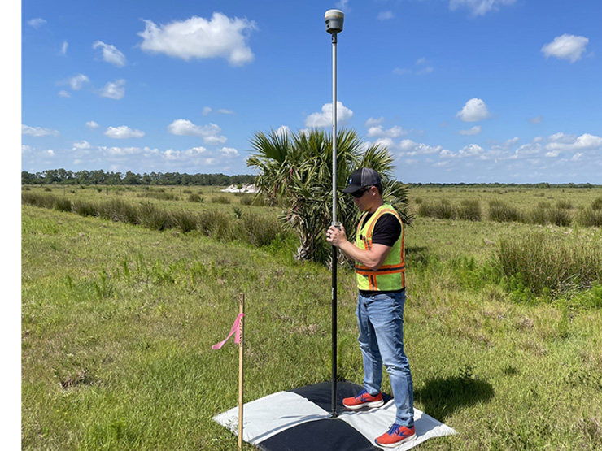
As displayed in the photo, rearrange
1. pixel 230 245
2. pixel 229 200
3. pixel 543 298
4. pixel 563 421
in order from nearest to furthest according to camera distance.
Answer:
pixel 563 421 < pixel 543 298 < pixel 230 245 < pixel 229 200

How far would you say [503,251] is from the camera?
9.95m

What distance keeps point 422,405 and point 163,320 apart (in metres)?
4.29

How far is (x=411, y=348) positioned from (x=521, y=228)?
16.2 m

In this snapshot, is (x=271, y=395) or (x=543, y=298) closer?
(x=271, y=395)

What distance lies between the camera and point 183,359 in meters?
5.69

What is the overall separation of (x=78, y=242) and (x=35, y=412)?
39.6 feet

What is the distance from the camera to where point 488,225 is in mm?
21220

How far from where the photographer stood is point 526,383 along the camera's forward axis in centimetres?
472

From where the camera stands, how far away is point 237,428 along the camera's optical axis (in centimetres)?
407

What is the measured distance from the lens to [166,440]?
3922 mm

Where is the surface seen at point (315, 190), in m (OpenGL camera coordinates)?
(0.34, 0.83, -11.26)

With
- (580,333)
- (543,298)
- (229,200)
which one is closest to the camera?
(580,333)

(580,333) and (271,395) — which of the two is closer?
(271,395)

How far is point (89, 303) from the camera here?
27.0ft

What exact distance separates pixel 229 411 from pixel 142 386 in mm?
1089

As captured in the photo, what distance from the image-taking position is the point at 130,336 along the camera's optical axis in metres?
6.67

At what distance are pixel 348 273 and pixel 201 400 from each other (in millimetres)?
6566

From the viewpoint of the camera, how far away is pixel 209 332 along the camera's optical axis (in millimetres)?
6780

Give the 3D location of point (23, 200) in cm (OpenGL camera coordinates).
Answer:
(-1828, 168, -3419)

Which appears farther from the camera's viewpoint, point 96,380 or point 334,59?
point 96,380

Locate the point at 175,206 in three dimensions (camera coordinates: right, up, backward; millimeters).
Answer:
(-7554, 1139, -30055)

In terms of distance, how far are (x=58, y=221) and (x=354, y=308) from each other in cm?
1771
